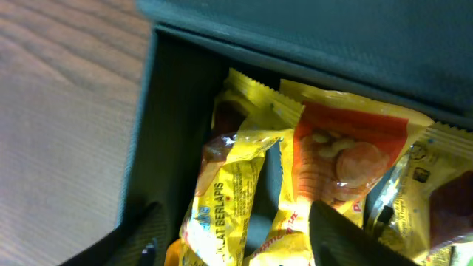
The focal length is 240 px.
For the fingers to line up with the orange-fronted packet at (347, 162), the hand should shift 49 mm right.
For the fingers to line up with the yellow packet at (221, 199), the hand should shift 6 mm left.
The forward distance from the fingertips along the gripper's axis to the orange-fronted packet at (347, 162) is 16 mm.
